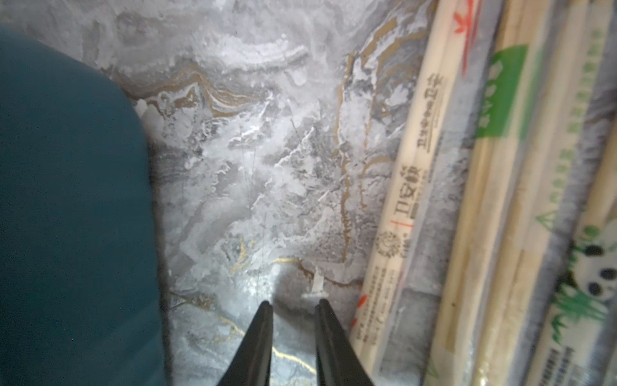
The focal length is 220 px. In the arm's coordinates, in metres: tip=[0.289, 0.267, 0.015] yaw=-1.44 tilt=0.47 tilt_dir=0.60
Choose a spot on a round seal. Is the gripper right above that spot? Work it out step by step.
Round seal: at (389, 245)
Where the gripper would land: (300, 306)
Error right in the image: about 0.037 m
Error up in the image: about 0.030 m
Image right, in the arm's axes = (cos(yaw), sin(yaw)) = (cos(-1.44), sin(-1.44)) = (0.130, -0.991)
Image up, in the arm's axes = (-sin(yaw), cos(yaw)) = (0.991, 0.130)
Move = error right * image right + error up * image up = 0.037 * (0.130, -0.991) + 0.030 * (0.991, 0.130) = (0.035, -0.033) m
Target = tip + move = (0.289, 0.267) + (0.035, -0.033) = (0.324, 0.234) m
Distance to move = sqrt(0.035^2 + (-0.033)^2) = 0.048 m
Lined up (within 0.02 m)? 0.048 >= 0.02, so no
